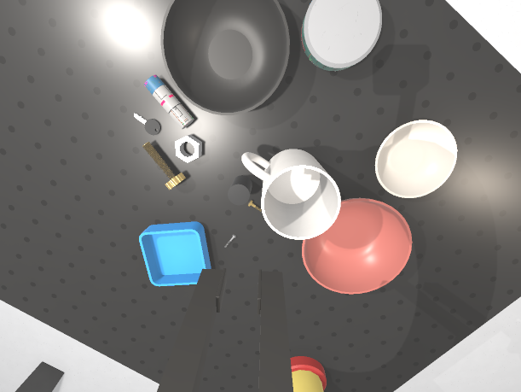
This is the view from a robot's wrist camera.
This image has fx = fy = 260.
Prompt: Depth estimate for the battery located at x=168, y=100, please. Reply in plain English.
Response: 33.1 cm, roughly.

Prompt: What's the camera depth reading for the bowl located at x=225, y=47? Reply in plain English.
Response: It's 32.4 cm away.

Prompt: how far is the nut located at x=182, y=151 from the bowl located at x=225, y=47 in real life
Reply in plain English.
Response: roughly 14.3 cm

